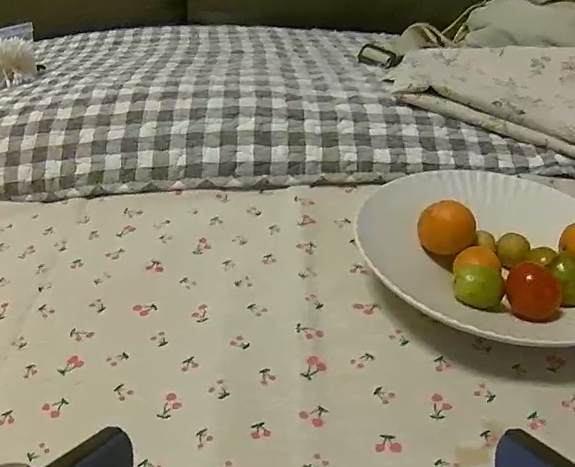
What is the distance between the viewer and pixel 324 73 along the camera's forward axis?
25.53 inches

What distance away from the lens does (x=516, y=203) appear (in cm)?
43.9

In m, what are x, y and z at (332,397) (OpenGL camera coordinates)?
(0.025, -0.092, -0.305)

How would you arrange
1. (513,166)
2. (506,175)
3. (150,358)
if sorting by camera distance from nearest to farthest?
1. (150,358)
2. (506,175)
3. (513,166)

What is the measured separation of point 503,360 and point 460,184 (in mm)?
176

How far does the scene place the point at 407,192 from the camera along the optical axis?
436 millimetres

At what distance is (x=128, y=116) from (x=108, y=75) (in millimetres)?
144

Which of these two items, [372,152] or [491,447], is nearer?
[491,447]

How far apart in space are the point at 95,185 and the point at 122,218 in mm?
51

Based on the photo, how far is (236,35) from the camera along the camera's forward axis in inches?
33.84

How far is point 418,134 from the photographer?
527mm

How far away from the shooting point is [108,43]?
0.839 metres

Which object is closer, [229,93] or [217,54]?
[229,93]

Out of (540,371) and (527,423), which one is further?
(540,371)

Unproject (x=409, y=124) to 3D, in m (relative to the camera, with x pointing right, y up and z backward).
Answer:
(0.118, 0.109, -0.535)

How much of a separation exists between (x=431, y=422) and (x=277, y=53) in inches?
24.00

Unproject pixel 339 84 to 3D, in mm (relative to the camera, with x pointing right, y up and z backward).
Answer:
(56, 165, -602)

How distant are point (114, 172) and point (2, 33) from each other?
13.03 inches

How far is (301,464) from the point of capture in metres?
0.265

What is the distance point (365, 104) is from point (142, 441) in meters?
0.403

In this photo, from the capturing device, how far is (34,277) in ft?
1.338

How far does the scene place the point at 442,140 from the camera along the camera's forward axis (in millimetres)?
523

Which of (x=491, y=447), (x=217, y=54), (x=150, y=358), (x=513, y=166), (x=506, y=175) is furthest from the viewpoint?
(x=217, y=54)
